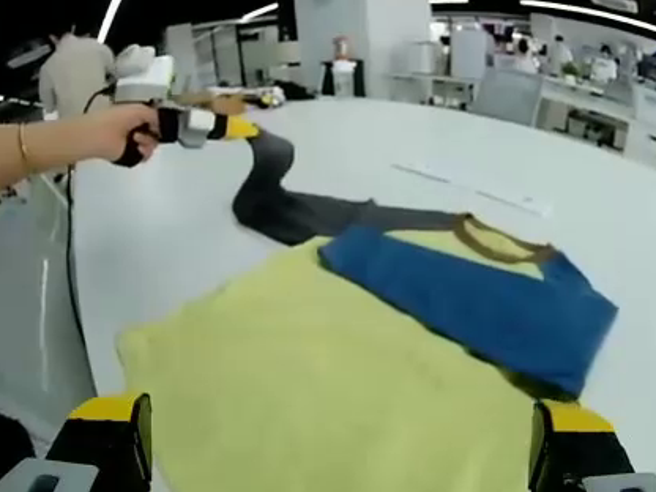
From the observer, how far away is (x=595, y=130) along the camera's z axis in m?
3.090

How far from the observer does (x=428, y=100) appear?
299.6 cm

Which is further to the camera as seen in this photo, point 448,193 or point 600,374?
point 448,193

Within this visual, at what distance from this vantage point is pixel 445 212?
45.0cm

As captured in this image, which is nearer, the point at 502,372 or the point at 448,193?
the point at 502,372

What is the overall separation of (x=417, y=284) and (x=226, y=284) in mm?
201

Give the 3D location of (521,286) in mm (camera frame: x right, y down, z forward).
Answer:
(195, 41, 298)

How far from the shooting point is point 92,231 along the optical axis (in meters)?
0.519

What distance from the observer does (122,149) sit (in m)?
0.301

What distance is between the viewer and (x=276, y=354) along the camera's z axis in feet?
0.879

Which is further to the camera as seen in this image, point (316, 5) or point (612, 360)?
point (316, 5)

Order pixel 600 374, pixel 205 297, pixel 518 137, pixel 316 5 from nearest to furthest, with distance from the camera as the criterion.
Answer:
pixel 600 374
pixel 205 297
pixel 518 137
pixel 316 5

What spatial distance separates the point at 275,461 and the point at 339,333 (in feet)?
0.410

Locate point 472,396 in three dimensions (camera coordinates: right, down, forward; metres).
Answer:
(0.106, 0.111, 0.213)

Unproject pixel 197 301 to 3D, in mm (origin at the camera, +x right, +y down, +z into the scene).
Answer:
(-138, 59, 333)

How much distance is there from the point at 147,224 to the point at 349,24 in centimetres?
288.7

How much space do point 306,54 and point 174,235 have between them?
325.6cm

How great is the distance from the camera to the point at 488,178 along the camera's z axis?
0.538 meters

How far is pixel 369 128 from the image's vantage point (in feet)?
2.880

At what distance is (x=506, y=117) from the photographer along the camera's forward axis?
1576 mm

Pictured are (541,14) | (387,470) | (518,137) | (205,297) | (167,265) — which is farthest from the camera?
(541,14)

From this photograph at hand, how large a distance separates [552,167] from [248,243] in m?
0.620

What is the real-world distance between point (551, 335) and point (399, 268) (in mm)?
167
